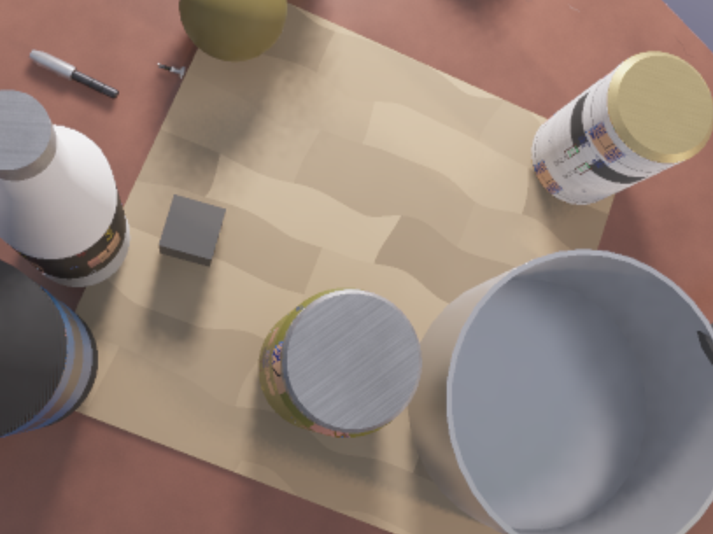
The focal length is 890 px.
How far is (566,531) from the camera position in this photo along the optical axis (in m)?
0.56

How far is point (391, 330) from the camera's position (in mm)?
452

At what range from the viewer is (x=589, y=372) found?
59.0cm

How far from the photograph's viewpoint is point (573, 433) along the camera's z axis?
582mm

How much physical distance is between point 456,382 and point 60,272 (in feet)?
0.82

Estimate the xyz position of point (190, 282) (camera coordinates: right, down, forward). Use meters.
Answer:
(-0.103, 0.010, 0.554)

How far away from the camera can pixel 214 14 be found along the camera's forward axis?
51.9cm

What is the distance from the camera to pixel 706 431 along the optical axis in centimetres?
52.5

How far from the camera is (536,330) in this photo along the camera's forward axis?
1.927 feet

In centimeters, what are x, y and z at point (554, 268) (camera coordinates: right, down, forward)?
(12.2, 0.1, 54.9)

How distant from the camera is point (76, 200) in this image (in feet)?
1.27

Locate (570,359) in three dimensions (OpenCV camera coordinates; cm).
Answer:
(14.1, 6.1, 58.9)

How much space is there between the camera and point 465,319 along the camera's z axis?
49.0 centimetres

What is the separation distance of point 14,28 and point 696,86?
0.41 meters
